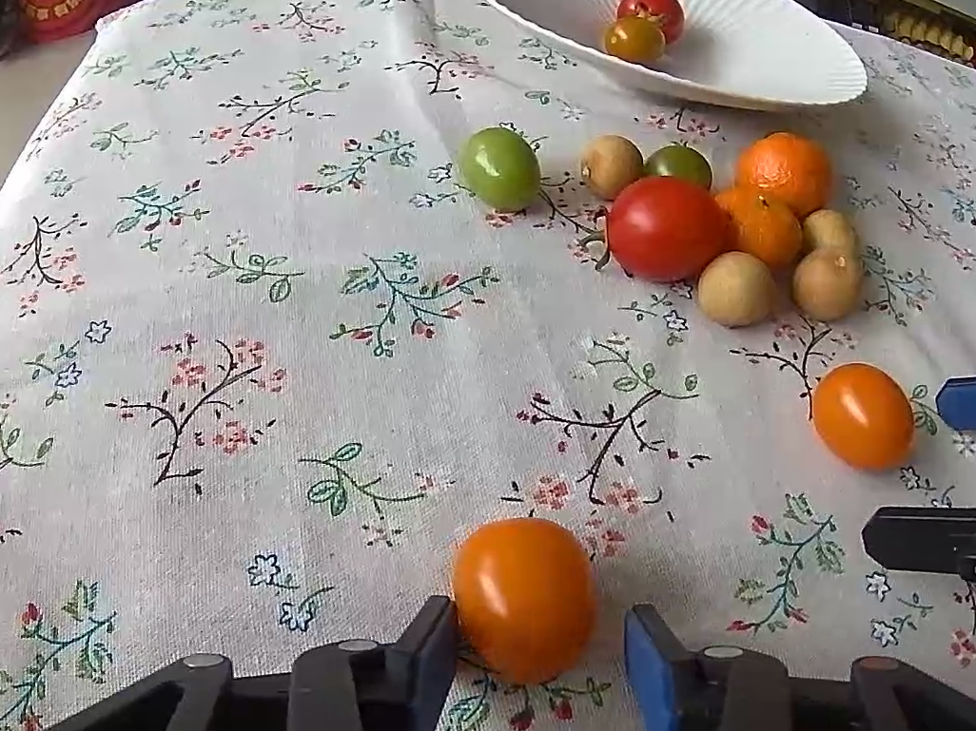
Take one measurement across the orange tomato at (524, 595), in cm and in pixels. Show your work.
Actual size ≈ 3.6 cm
Edge pixels: (508, 519), (543, 683)
Size in the image = √((543 - 508)² + (683 - 519)²) = 168 px
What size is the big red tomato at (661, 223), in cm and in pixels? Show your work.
Actual size ≈ 3.8 cm
Edge pixels: (629, 184), (702, 272)
Size in the image = √((702 - 629)² + (272 - 184)²) = 114 px
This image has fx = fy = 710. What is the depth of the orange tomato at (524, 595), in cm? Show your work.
Depth = focal length × actual size / size in the image = 710 × 3.6 / 168 = 15.2 cm
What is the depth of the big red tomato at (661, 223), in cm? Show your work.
Depth = focal length × actual size / size in the image = 710 × 3.8 / 114 = 23.7 cm
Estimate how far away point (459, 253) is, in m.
0.230
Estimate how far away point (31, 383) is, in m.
0.177
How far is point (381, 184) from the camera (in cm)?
24.6
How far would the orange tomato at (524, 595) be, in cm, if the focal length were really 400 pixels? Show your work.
Depth = focal length × actual size / size in the image = 400 × 3.6 / 168 = 8.6 cm
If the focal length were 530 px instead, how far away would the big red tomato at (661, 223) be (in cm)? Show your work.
Depth = focal length × actual size / size in the image = 530 × 3.8 / 114 = 17.7 cm
